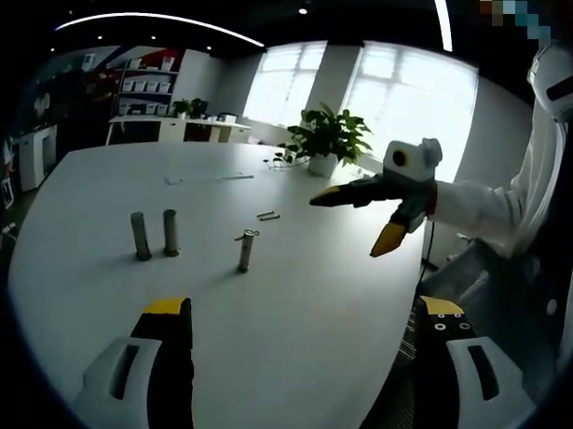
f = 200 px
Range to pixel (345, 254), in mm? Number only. 372
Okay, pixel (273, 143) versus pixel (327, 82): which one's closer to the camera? pixel (327, 82)
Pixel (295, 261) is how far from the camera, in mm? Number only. 315
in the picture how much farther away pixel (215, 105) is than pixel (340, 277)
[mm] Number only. 4374
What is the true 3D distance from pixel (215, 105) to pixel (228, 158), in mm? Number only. 5095
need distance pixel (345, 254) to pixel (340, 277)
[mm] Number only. 77
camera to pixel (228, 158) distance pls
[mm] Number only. 798
